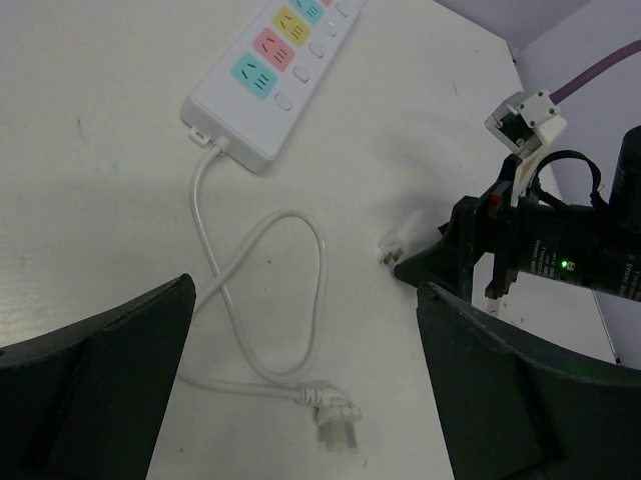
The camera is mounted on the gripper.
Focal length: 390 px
Which would a vertical shutter slit moving right-to-left across the frame expose last, the white power strip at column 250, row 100 or the plug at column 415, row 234?

the white power strip

With y measured upward from the image's bottom edge, which of the white power strip or the plug comes first when sorting by y descending?

the white power strip

Someone who gets it wrong says the plug is on which side of the gripper in the camera view, right or left?

left

